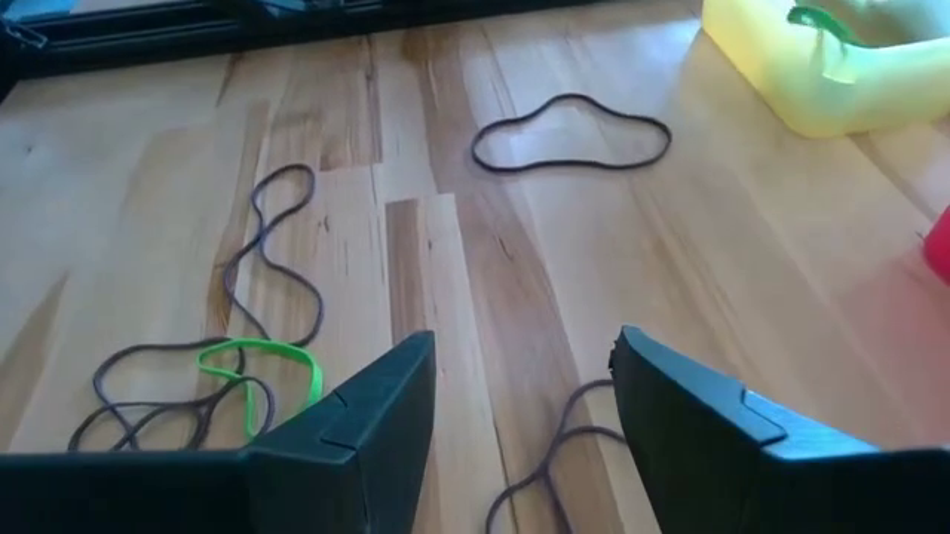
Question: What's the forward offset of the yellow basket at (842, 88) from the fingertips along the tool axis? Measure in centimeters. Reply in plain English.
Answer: Approx. 20.7 cm.

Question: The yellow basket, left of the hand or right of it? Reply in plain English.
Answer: It's right for the yellow basket.

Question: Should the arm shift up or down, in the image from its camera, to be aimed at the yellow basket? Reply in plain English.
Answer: Shift up.

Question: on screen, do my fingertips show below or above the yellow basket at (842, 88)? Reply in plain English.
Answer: The fingertips appear below the yellow basket at (842, 88) in the photo.

